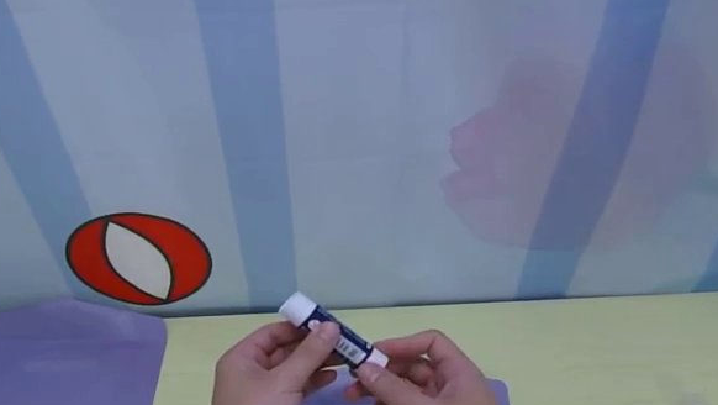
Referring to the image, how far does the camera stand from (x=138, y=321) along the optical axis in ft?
2.082

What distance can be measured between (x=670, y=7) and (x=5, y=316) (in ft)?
2.169

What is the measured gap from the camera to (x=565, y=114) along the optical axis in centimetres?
53.6

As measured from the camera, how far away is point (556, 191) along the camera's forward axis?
1.959 ft

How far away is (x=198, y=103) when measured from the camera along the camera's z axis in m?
0.504

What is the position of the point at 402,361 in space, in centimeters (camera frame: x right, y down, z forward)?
(3.4, 13.6, 48.9)

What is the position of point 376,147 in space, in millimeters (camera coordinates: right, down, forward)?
(14, -51, 563)

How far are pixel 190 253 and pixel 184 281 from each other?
1.83 inches

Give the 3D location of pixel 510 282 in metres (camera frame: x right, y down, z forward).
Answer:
(0.160, 0.094, 0.689)

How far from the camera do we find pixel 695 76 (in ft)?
1.743

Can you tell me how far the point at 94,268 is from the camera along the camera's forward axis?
2.026 ft

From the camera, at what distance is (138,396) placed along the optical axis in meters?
0.583

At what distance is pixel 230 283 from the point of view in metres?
0.652

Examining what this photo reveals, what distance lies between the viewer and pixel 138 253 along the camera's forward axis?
0.611 metres
